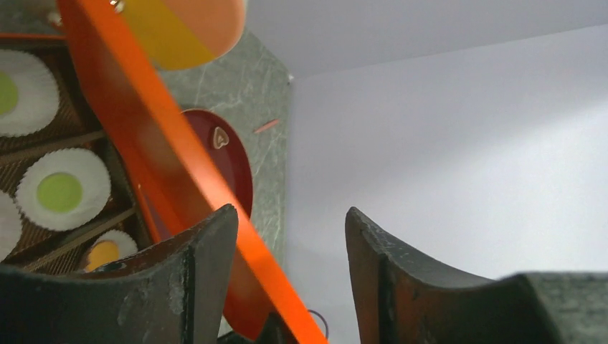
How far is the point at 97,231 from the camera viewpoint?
363 millimetres

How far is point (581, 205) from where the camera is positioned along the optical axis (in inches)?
27.14

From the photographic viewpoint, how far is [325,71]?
980 millimetres

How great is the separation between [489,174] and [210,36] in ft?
2.39

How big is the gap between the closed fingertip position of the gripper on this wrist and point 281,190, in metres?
0.75

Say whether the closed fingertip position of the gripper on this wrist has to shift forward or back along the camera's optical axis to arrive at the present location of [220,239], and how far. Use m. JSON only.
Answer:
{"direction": "back", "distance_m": 0.032}

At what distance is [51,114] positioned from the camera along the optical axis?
1.140 ft

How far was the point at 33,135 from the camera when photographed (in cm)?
33.2

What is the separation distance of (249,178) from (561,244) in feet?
2.37

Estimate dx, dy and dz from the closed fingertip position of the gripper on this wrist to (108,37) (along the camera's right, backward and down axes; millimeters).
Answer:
(-118, -46, -104)

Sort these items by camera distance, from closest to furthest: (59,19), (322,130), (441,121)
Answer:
(59,19) → (441,121) → (322,130)

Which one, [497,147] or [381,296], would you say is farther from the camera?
[497,147]

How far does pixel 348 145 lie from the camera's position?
926 mm

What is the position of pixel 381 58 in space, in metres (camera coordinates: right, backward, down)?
(0.229, -0.898, -0.337)

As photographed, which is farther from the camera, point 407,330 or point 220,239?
point 220,239

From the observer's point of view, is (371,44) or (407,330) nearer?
(407,330)

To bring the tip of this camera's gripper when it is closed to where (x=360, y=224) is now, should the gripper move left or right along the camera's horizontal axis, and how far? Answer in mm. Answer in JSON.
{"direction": "right", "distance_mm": 27}

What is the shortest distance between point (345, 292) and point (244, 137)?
507 mm

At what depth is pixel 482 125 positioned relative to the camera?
792mm

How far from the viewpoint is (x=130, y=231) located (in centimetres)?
42.1

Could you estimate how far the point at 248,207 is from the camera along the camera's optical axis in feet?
2.29

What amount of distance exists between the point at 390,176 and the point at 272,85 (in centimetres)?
41.9

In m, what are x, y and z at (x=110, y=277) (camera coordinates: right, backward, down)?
(-0.038, -0.061, 0.021)

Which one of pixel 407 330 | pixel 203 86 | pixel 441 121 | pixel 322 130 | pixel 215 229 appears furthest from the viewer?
pixel 322 130

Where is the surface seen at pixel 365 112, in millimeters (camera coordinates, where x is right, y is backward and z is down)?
(185, -921, -184)

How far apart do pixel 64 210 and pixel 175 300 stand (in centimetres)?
37.2

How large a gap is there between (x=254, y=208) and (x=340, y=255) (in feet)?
1.03
